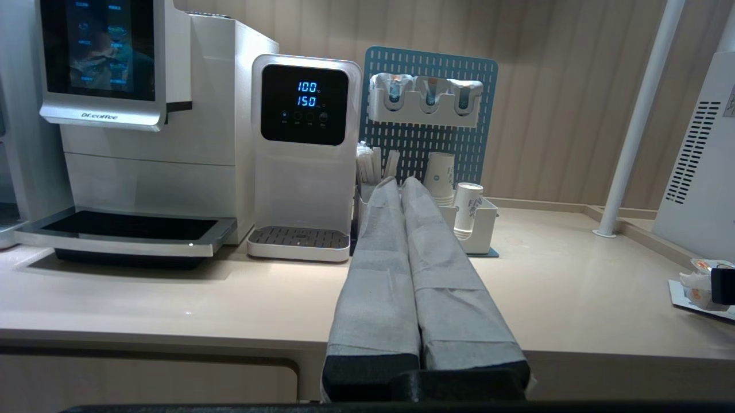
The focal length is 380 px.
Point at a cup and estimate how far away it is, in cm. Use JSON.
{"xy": [468, 198], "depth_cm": 75.4}
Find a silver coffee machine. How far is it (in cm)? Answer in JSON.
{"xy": [146, 63], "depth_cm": 51.2}
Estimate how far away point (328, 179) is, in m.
0.732
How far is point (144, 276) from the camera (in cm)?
58.5
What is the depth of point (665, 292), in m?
0.700
